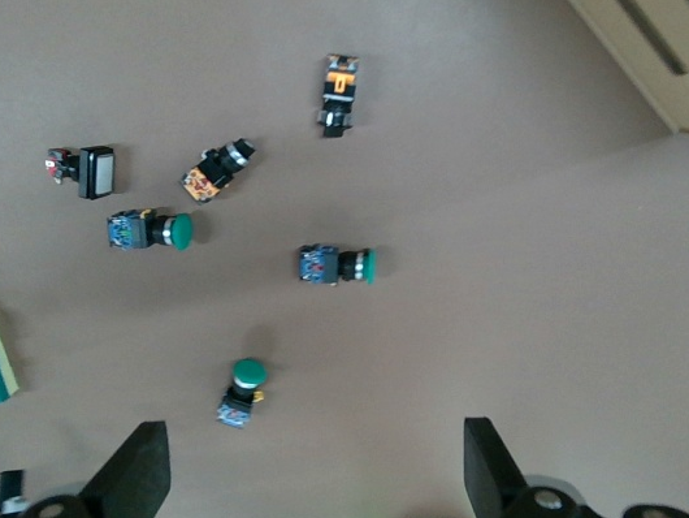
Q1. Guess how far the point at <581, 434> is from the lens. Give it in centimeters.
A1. 62.6 cm

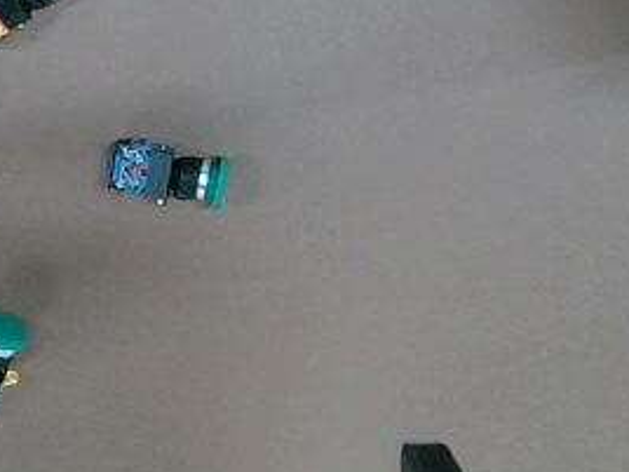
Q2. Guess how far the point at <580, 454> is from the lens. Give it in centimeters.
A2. 72.5 cm

